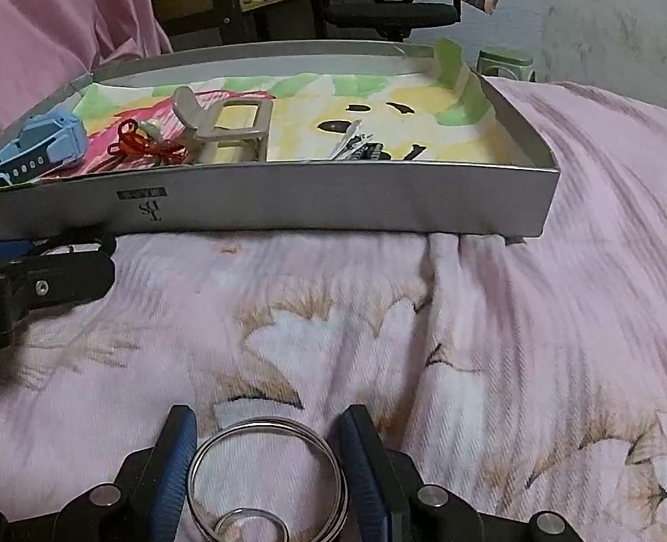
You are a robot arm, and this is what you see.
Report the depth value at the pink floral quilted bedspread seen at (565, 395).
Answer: Depth: 107 millimetres.
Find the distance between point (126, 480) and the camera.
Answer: Estimated at 73 millimetres.
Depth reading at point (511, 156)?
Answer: 211 millimetres from the camera.
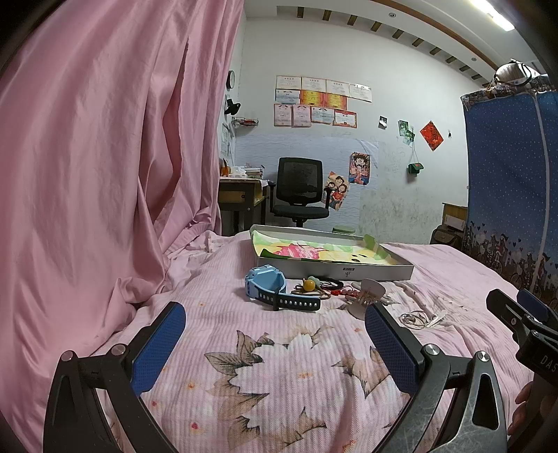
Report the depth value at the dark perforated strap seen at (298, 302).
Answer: Depth: 244 millimetres.
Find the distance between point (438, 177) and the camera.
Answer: Estimated at 2153 millimetres.
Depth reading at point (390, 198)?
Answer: 2276 millimetres from the camera.
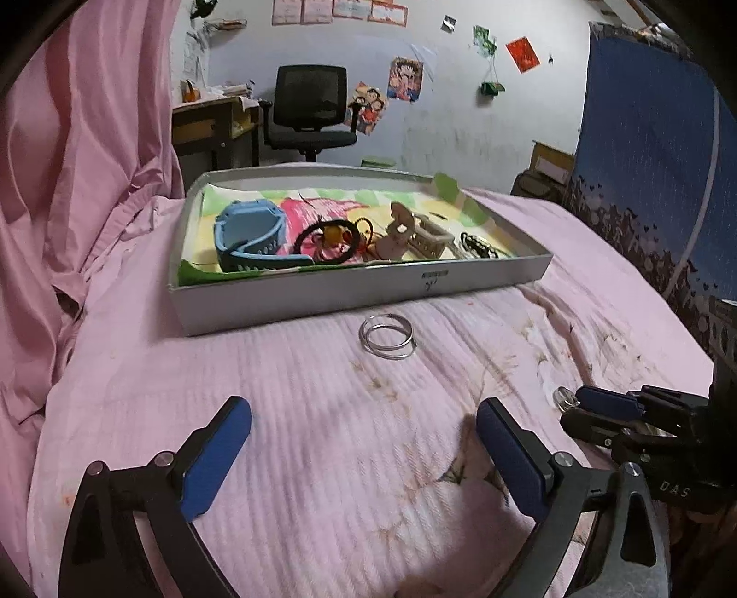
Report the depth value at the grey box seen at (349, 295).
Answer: Depth: 170 millimetres.
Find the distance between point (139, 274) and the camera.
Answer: Estimated at 180 millimetres.
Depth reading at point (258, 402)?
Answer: 113 millimetres from the camera.
